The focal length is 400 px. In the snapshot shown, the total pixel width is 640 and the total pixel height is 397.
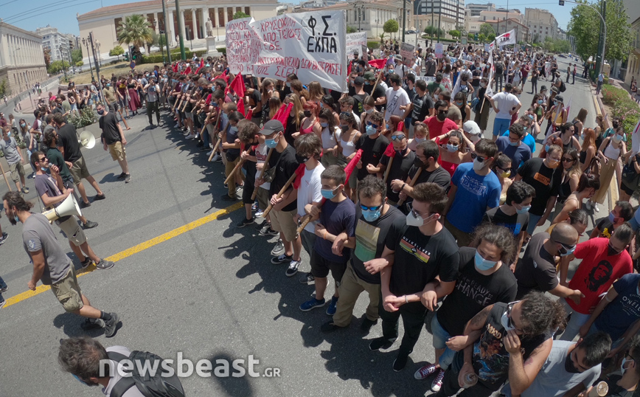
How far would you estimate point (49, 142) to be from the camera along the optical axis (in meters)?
7.25

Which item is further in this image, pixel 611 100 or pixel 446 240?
pixel 611 100

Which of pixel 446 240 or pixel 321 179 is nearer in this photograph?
pixel 446 240

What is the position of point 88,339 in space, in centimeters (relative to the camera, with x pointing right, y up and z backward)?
(-159, -96, -274)

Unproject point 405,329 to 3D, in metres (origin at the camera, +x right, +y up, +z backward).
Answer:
(0.76, -1.17, -3.58)

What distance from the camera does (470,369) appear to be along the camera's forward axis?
2.88m

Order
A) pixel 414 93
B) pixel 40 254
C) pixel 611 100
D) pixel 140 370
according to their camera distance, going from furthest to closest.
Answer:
pixel 611 100
pixel 414 93
pixel 40 254
pixel 140 370

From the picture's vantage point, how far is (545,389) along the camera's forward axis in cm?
279

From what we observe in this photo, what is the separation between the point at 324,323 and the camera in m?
4.39

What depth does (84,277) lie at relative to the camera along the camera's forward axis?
5.69 metres

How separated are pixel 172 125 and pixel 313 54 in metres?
8.69

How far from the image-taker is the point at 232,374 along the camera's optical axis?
12.7 feet

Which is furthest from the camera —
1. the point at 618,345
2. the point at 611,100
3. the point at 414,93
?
the point at 611,100

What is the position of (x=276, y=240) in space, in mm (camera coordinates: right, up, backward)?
(-673, -639, -6152)

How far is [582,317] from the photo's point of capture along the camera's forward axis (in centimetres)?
371

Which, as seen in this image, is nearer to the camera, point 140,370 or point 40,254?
point 140,370

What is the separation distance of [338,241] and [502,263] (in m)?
1.43

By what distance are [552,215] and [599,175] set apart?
1.24 meters

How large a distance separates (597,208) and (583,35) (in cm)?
4337

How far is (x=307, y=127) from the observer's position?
21.9 ft

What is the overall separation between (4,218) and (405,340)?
30.5ft

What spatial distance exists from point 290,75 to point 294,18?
3.78 feet

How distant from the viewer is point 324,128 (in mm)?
6344
